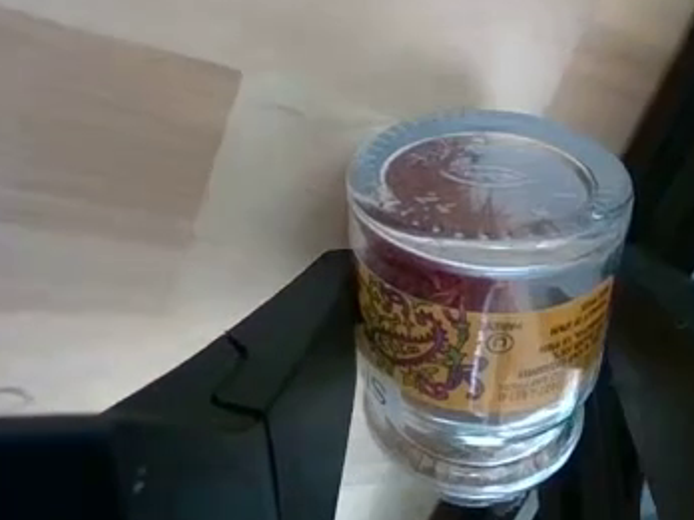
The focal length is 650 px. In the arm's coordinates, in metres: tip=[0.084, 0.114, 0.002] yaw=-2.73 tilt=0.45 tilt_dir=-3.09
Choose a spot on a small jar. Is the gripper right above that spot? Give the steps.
Small jar: pixel (487, 194)
Where the gripper would land: (493, 283)
Error right in the image ≈ -0.006 m
Error up in the image ≈ 0.023 m
Image right, in the arm's axes = (cos(yaw), sin(yaw)) = (cos(-2.73), sin(-2.73)) = (-0.916, -0.400)
Image up, in the arm's axes = (-sin(yaw), cos(yaw)) = (0.400, -0.916)
Move = error right × image right + error up × image up = -0.006 × (-0.916, -0.400) + 0.023 × (0.400, -0.916) = (0.015, -0.019) m
Goal = tip + move = (0.084, 0.114) + (0.015, -0.019) = (0.099, 0.095) m
Length of the move = √(0.015² + (-0.019)²) = 0.024 m
Lined up (within 0.02 m)? 0.024 ≥ 0.02, so no
